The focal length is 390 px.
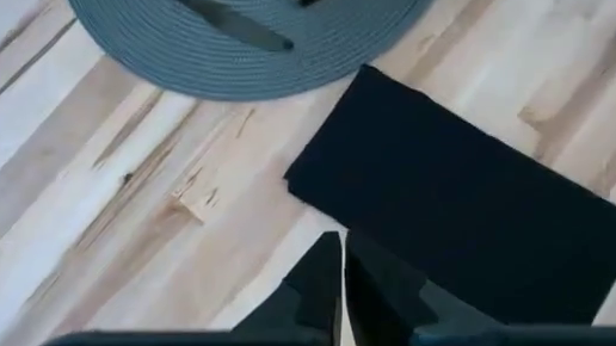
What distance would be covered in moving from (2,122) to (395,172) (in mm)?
337

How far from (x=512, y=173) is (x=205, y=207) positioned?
0.24 m

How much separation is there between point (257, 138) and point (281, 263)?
101 millimetres

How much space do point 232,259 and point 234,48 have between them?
17.5 centimetres

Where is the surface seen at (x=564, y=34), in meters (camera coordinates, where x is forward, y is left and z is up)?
(0.319, -0.205, 0.111)

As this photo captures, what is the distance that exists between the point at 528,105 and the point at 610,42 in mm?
84

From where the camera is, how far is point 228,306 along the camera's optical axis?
0.957 feet

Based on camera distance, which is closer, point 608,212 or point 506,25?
point 608,212

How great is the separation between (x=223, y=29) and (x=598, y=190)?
323 mm

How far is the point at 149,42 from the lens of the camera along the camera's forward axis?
0.34 meters

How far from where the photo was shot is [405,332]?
6.0 cm

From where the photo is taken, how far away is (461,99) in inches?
12.34

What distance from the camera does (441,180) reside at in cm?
29.6

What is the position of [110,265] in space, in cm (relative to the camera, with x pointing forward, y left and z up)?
(30.2, 15.7, -7.4)

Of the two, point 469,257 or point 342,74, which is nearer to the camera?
point 469,257

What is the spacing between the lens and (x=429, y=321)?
60mm

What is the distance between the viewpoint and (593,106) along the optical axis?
307 millimetres

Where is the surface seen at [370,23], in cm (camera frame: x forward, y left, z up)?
(32.8, -5.2, 12.4)

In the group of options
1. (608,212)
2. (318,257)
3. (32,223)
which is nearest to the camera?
(318,257)

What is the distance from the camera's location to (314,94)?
320 mm

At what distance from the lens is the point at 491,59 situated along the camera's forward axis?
31.8 cm

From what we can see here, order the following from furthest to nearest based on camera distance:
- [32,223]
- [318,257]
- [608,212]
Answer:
[32,223] > [608,212] > [318,257]
